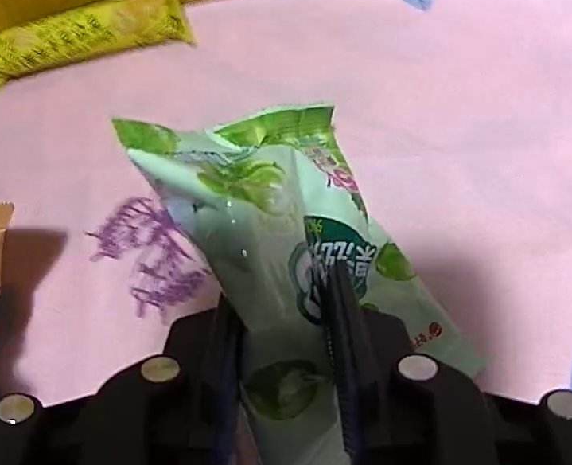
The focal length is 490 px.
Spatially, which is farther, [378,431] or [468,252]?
[468,252]

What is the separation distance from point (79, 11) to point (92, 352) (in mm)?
158

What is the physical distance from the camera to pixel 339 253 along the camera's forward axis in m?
0.11

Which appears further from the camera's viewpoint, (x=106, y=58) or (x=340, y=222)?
(x=106, y=58)

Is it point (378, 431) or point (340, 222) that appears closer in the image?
point (378, 431)

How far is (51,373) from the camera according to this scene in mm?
171

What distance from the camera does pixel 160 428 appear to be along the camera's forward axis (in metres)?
0.07

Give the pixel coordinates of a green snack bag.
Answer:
[286,253]

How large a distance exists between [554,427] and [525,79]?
0.16 m

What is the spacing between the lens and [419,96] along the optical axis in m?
0.19

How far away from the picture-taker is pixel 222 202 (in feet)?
0.33

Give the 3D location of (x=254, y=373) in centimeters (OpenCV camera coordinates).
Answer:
(-0.7, 3.1, 10.3)

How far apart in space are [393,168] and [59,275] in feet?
0.46

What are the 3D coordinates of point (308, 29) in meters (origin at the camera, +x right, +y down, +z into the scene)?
(0.010, -0.092, 0.208)

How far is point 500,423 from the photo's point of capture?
7.6 cm

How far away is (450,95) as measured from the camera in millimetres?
184

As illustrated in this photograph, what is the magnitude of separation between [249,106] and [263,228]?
11.0 cm

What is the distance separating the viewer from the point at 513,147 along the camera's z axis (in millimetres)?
171
